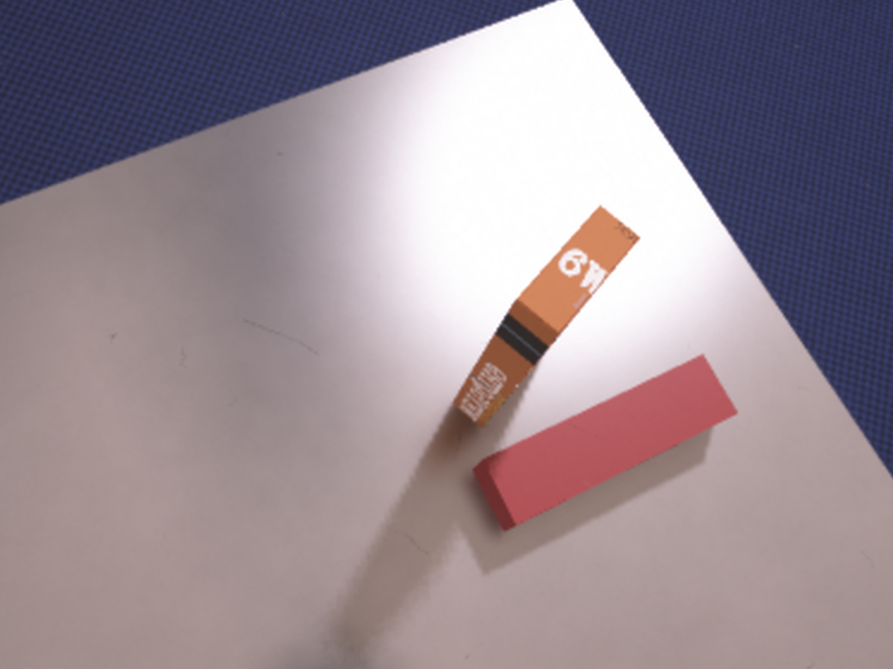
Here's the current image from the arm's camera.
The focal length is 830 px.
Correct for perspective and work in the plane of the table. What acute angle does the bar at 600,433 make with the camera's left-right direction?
27°
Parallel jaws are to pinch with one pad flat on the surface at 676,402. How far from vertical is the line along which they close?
0°
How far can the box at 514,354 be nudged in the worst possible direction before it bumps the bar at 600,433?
0.015 m
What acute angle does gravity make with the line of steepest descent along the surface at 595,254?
90°
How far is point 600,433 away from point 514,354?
0.087 m
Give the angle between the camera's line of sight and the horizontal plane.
68°
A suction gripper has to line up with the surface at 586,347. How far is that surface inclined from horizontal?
0°
